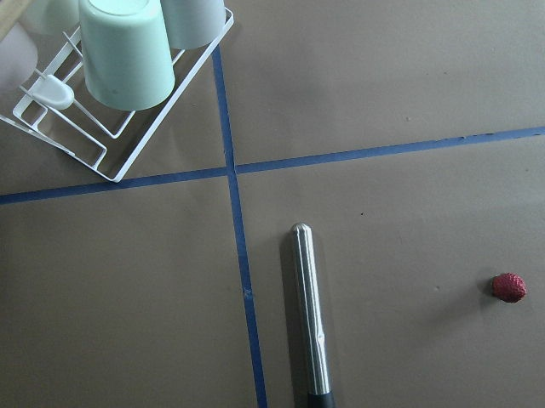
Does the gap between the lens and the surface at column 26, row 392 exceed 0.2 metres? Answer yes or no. Yes
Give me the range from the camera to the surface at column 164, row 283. 41.4 centimetres
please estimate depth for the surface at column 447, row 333 42.5 centimetres
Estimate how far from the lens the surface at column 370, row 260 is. 42.8 centimetres
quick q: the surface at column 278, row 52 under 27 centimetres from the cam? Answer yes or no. No
